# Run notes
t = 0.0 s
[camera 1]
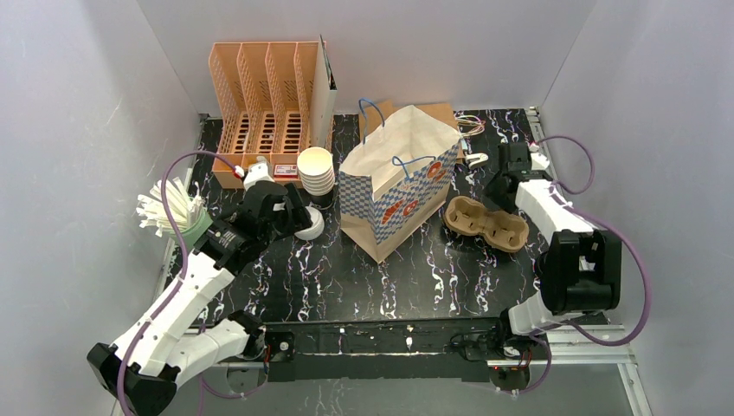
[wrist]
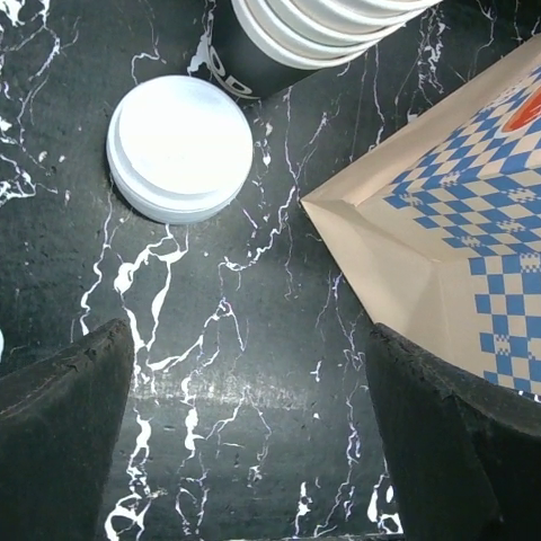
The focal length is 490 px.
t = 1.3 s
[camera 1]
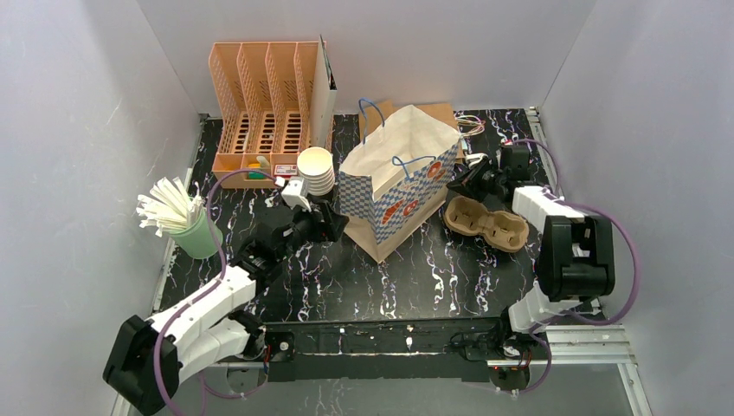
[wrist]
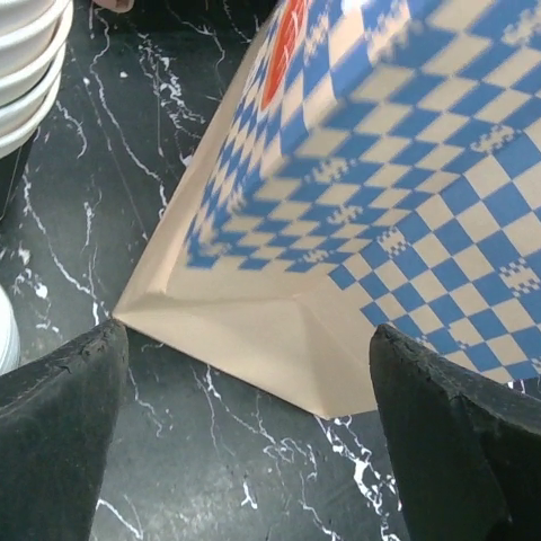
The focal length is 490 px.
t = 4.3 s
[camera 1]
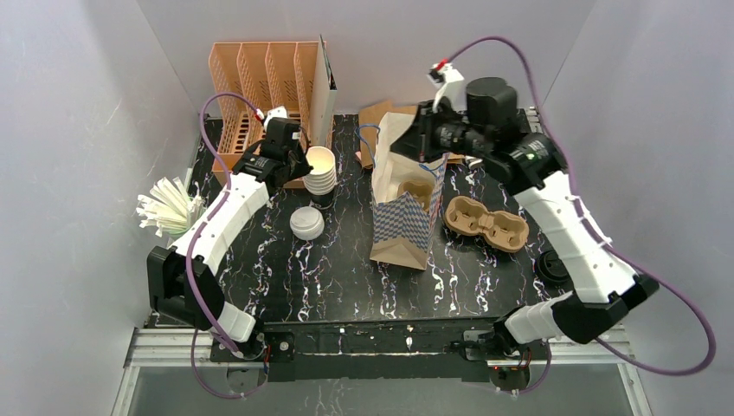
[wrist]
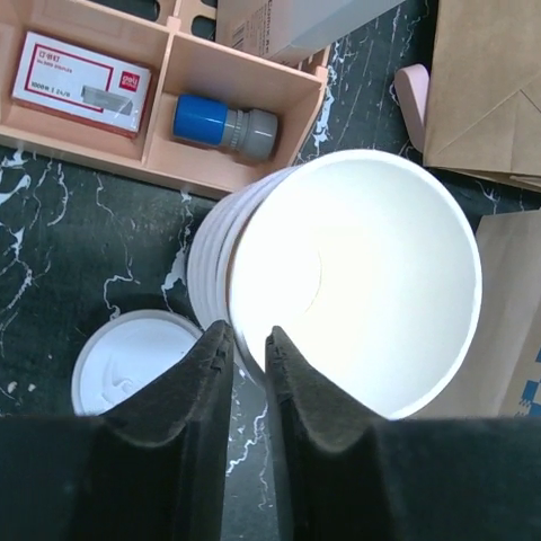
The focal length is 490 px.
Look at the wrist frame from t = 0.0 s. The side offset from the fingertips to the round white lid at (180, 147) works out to 1.7 inches left.
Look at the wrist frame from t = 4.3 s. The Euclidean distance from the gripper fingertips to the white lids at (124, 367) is 6.4 inches.
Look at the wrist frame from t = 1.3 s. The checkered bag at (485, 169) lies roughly 3.7 inches from the fingertips.
